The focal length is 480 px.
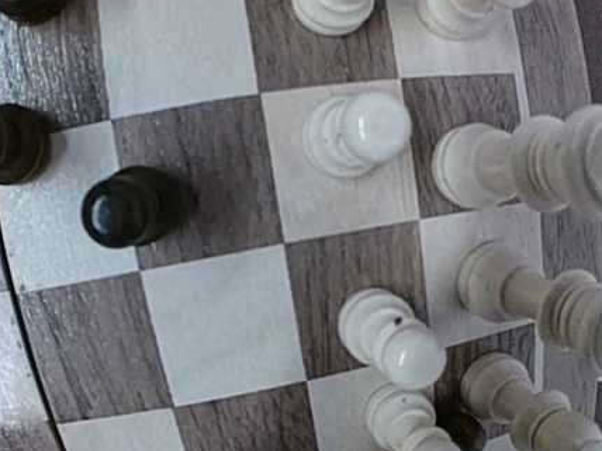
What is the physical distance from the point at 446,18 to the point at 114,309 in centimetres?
9.1

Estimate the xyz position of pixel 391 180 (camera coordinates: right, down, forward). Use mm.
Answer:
(19, -10, 99)

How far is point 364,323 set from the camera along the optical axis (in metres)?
0.090

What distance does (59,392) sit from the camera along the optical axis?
0.298 ft

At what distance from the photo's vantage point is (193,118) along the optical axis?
0.297 ft

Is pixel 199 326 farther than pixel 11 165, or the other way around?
pixel 199 326

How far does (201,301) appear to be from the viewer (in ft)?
0.310

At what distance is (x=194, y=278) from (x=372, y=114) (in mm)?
48

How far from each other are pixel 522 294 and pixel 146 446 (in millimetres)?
86

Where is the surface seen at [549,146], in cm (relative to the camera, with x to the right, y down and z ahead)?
(3.6, -1.2, 6.3)

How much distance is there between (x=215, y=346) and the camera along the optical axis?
0.096 m

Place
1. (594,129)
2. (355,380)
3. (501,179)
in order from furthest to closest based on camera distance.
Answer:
(355,380)
(501,179)
(594,129)

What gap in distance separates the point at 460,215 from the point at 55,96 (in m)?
0.090

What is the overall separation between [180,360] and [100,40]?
0.222 feet

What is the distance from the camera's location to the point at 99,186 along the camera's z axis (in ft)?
0.214

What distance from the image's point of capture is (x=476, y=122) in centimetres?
10.1

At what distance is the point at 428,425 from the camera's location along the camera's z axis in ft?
0.308

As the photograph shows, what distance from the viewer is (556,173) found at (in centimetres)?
6.1

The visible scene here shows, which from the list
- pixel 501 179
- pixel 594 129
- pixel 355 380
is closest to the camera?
pixel 594 129

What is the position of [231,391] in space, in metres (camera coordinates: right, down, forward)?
(-0.015, 0.035, 0.097)

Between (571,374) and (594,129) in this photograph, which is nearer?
(594,129)

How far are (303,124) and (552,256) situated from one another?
2.73 inches
